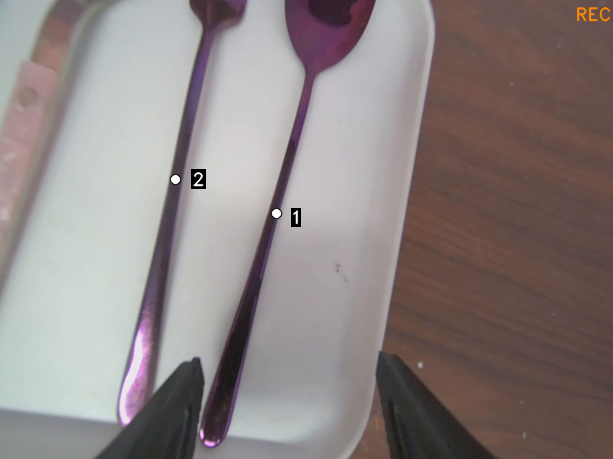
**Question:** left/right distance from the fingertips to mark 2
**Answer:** Left: 1.8 in.

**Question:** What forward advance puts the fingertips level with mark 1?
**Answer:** 1.7 in.

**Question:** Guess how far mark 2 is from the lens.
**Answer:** 4.4 in.

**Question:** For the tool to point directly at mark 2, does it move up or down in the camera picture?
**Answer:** Up.

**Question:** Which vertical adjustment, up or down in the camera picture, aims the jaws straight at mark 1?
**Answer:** Up.

